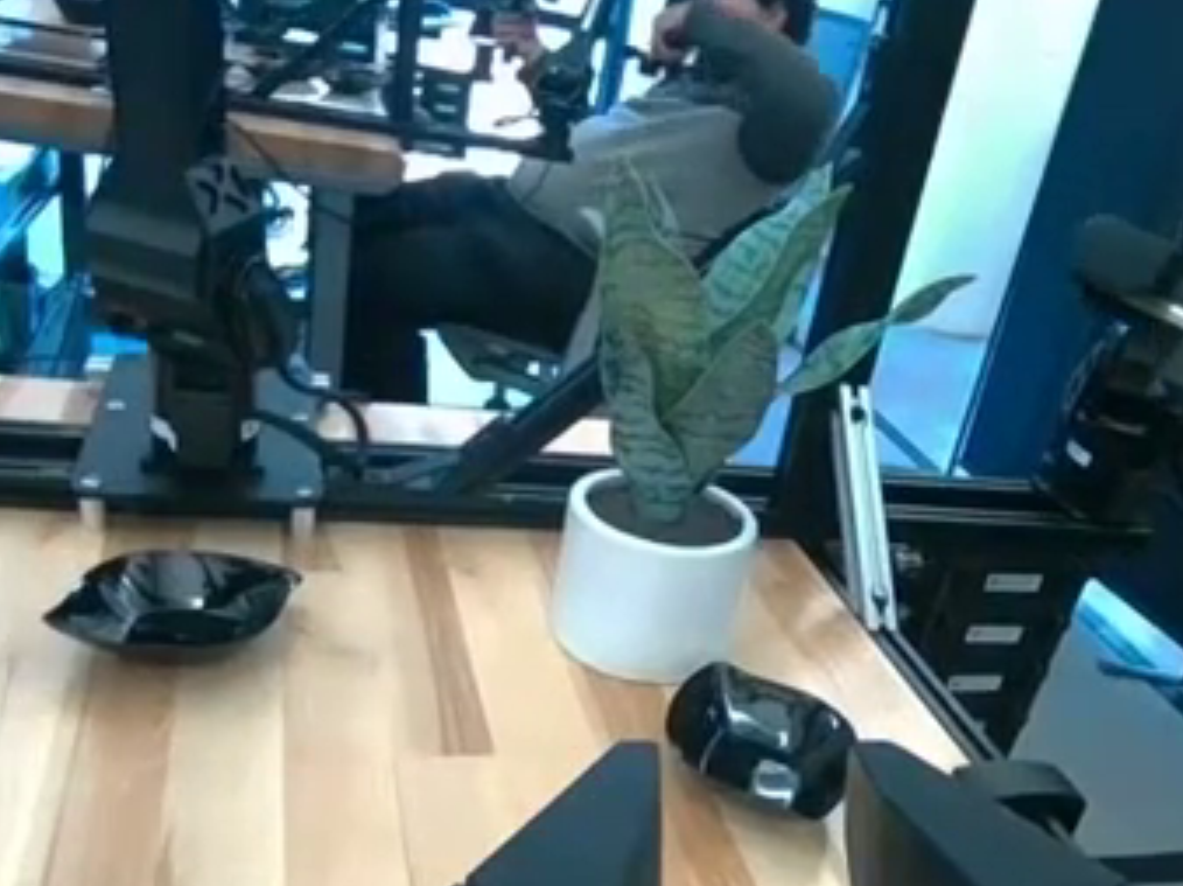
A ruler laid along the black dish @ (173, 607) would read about 3.7 in.
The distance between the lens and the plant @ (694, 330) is 19.4 in.
